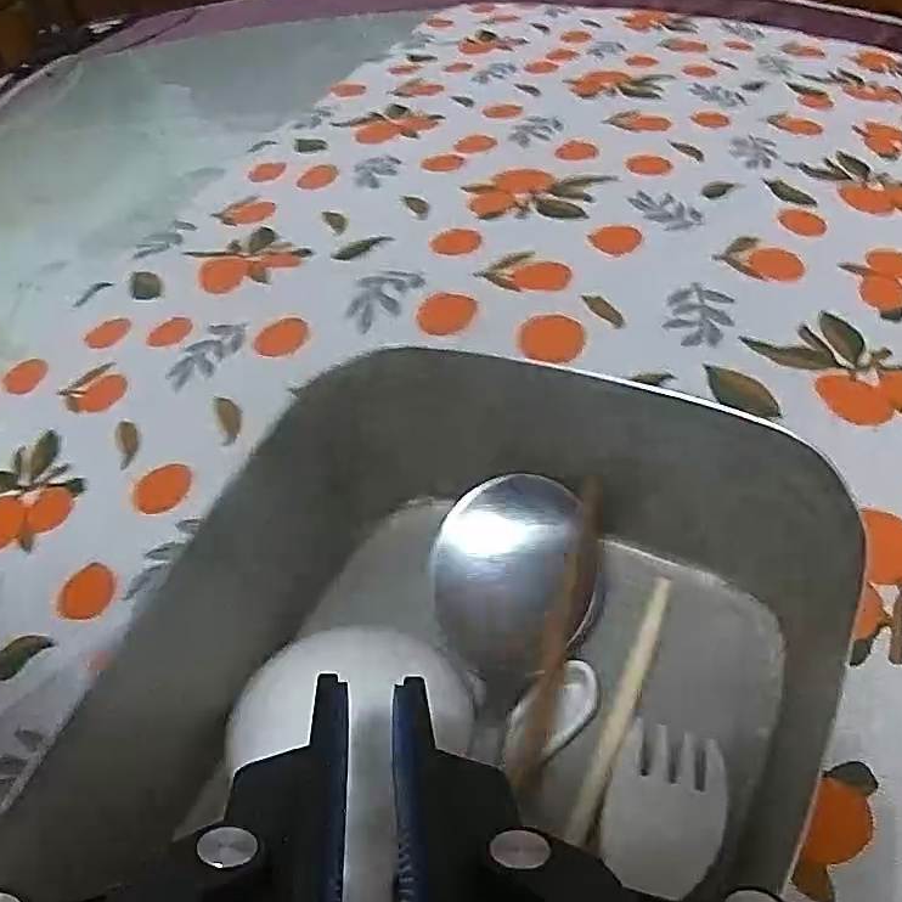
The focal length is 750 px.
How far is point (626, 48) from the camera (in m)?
0.394
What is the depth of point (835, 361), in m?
0.204
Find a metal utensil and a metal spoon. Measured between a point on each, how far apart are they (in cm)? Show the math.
Metal utensil: pixel (663, 824), depth ~ 12.8 cm
Metal spoon: pixel (501, 545), depth ~ 17.0 cm
Offset in the image plane ~ 5.9 cm
Depth offset = 17.0 - 12.8 = 4.2 cm
Distance = sqrt(offset in the image plane**2 + depth offset**2) = sqrt(5.9**2 + 4.2**2) = 7.2 cm
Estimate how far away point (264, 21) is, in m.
1.040
